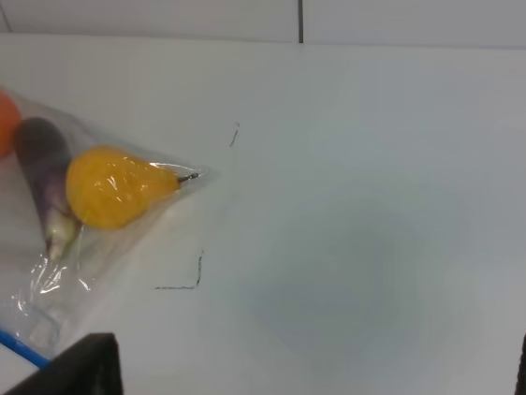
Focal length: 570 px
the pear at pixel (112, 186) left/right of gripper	Left
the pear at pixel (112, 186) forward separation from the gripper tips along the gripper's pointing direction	37.2 centimeters
